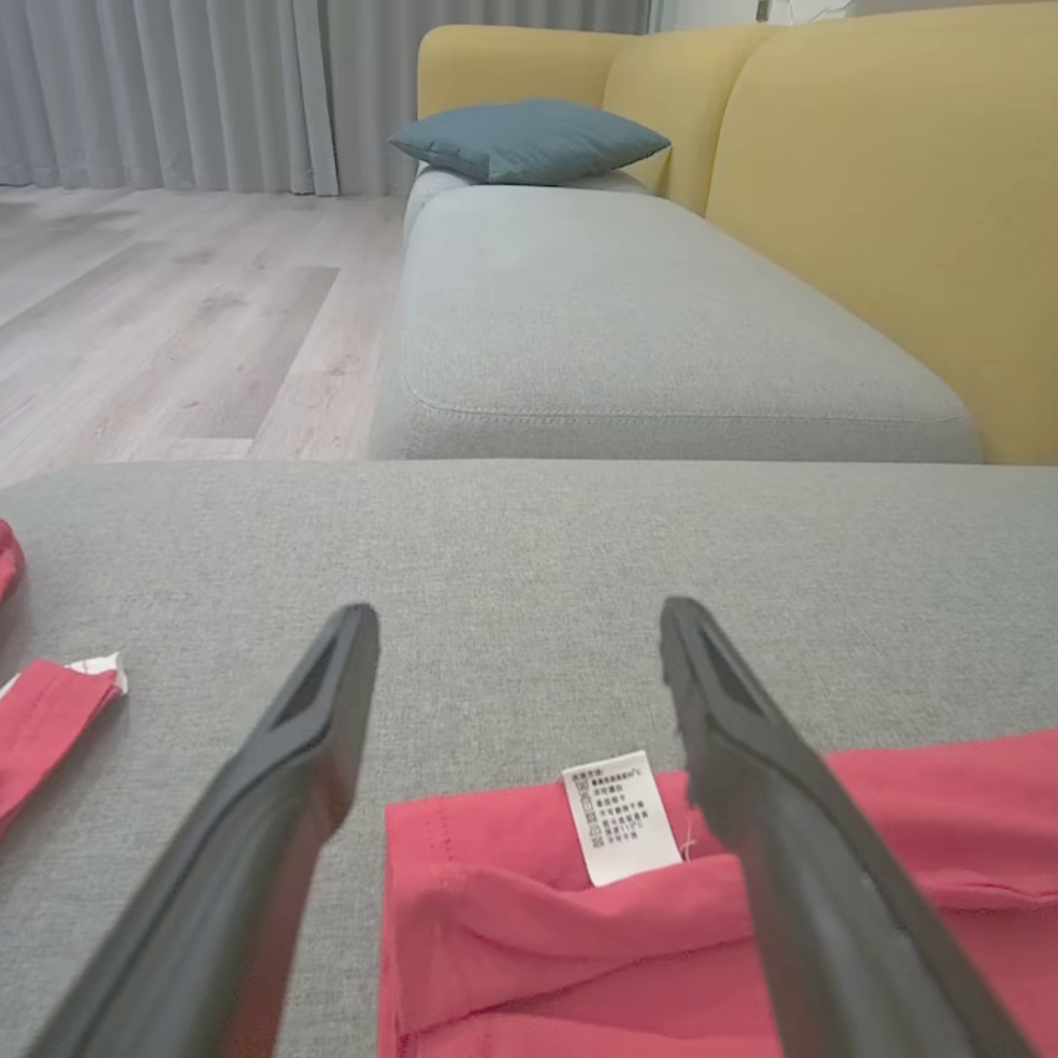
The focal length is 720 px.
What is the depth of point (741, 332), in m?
0.701
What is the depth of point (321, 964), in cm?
19.0
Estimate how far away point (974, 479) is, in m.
0.447
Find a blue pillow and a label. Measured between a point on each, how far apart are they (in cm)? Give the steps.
Blue pillow: at (529, 140), depth ≈ 152.4 cm
Label: at (622, 817), depth ≈ 20.0 cm
Gap across the image ≈ 97.4 cm
Depth gap = 152.4 - 20.0 = 132.4 cm
Distance = √(gap across the image² + depth gap²) = √(97.4² + 132.4²) = 164.4 cm
